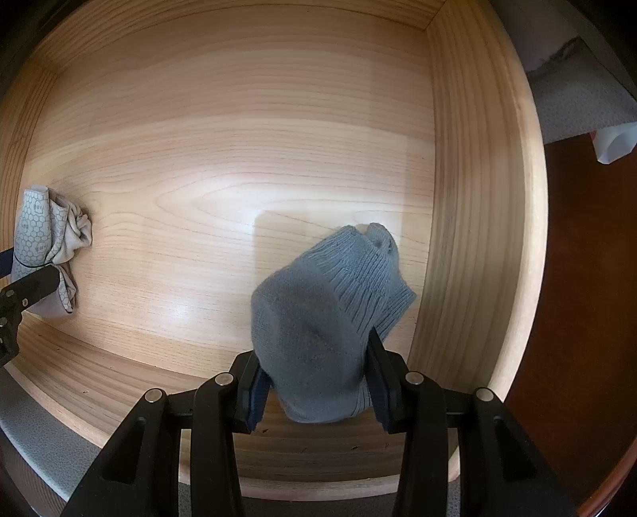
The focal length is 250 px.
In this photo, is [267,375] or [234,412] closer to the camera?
[234,412]

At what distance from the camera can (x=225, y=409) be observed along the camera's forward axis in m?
0.06

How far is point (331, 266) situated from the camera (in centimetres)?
9.9

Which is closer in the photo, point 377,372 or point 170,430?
point 170,430

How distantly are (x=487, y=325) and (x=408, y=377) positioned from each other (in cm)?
4.3

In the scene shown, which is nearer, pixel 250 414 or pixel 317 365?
pixel 250 414

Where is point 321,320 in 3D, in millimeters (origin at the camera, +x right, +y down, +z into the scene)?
(2, 20, 92)

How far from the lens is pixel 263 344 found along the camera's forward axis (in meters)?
0.09

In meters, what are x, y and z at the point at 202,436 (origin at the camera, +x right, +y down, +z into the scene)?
(-0.029, 0.043, 0.047)

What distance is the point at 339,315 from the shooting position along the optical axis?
94mm

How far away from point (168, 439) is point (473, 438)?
94 millimetres

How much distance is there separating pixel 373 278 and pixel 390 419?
0.06 m

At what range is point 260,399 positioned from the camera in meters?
0.08

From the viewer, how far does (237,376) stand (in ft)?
0.26

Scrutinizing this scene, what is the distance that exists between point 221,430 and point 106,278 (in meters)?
0.16

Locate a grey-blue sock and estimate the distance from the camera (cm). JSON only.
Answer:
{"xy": [319, 318], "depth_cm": 9.1}

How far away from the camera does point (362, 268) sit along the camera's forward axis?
10.2 cm

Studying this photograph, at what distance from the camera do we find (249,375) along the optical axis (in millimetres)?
79
